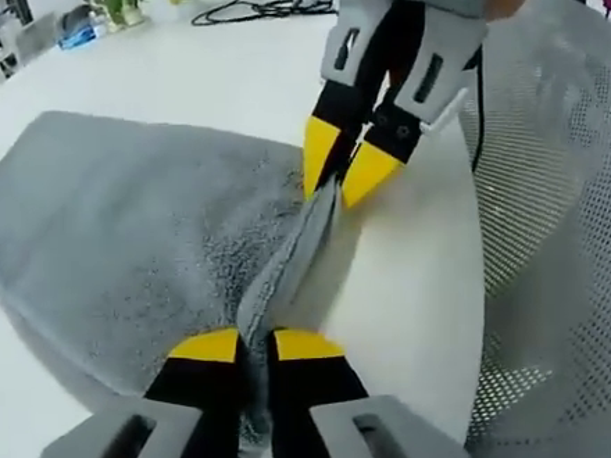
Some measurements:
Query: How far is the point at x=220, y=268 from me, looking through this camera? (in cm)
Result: 14
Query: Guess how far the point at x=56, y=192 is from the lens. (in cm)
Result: 16
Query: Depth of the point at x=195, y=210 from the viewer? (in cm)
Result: 16
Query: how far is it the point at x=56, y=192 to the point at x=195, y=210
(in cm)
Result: 13
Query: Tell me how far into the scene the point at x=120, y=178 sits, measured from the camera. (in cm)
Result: 17
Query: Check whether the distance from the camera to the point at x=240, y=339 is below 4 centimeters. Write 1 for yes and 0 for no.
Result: 0
